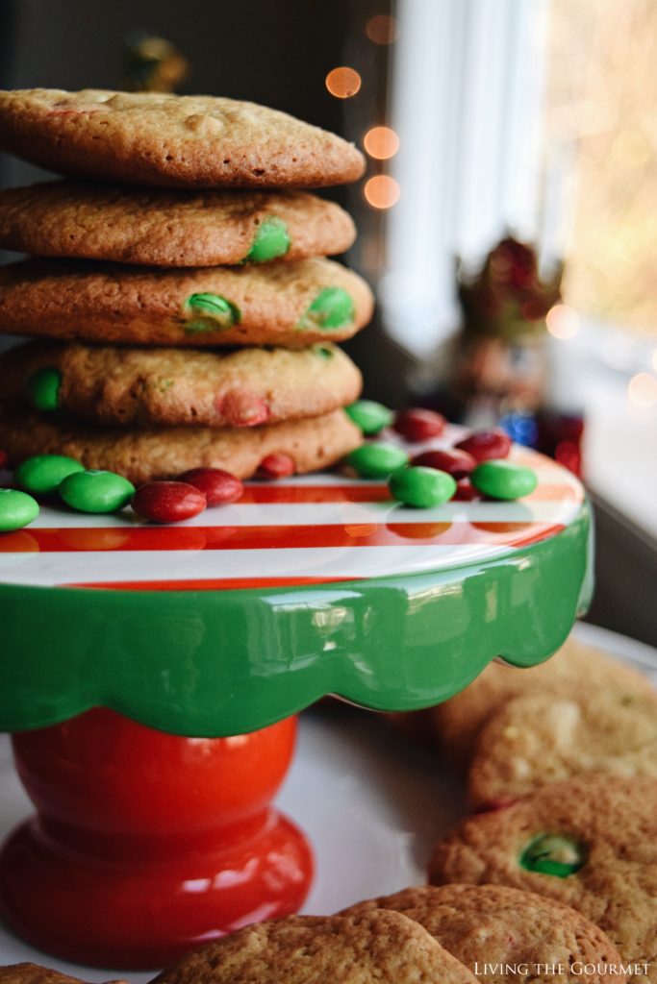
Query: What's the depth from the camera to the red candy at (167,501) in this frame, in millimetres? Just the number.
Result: 261
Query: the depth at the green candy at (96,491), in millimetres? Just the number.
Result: 267
